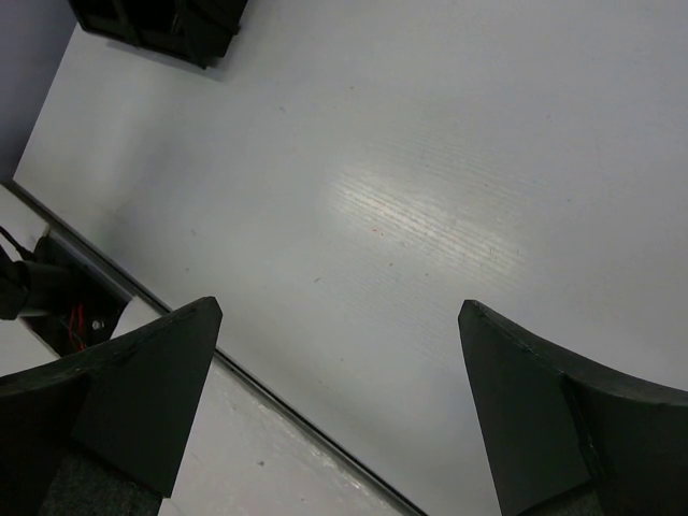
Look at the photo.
Query: Please tell me the depth of the spot at (x=283, y=328) as seen from the camera. I need it in millimeters.
Result: Approx. 384 millimeters.
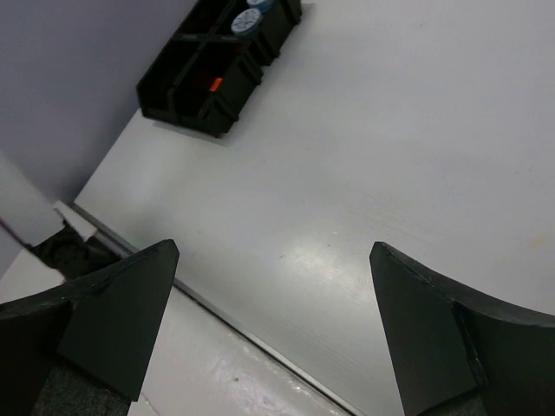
Query: Please tell me the depth of the spot at (x=269, y=291) as seen from the camera. I need it in millimeters.
Result: Approx. 471 millimeters.
